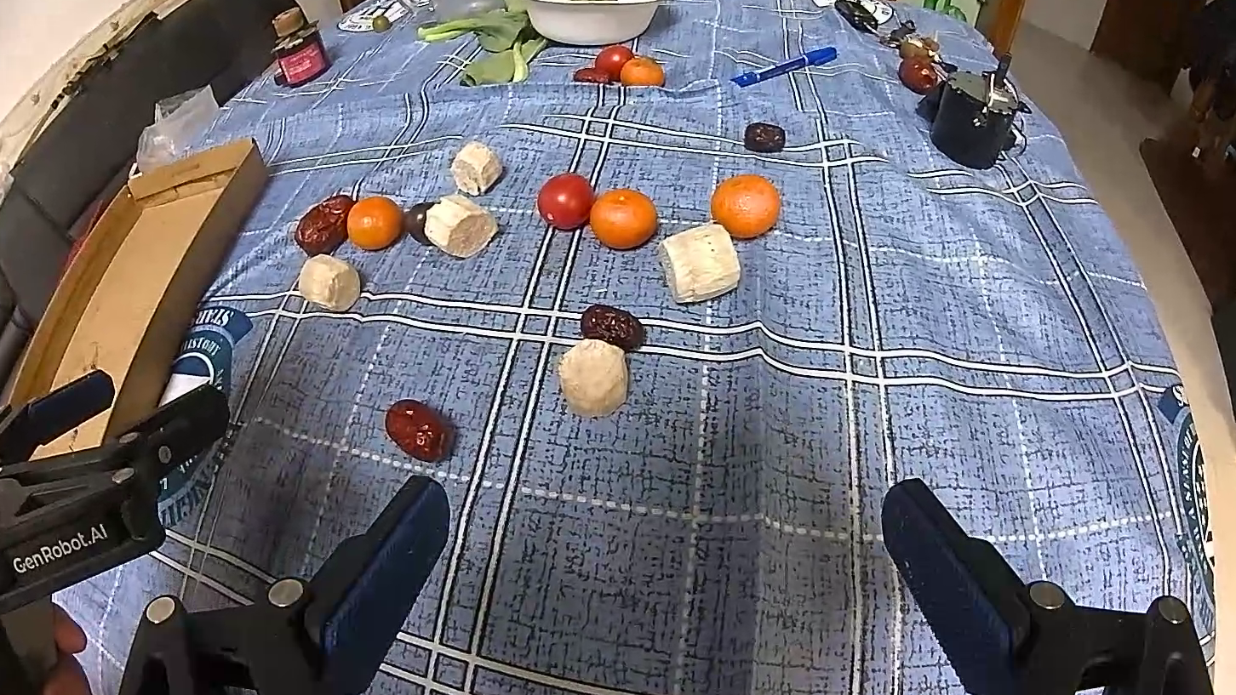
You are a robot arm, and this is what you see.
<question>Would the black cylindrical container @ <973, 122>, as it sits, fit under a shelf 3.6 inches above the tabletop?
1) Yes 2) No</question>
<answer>1)</answer>
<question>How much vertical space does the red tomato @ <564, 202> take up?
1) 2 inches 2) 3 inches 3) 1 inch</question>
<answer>3)</answer>
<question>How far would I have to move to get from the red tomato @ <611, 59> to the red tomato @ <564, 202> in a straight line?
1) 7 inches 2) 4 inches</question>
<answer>1)</answer>
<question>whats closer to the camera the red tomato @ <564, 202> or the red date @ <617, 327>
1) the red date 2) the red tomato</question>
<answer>1)</answer>
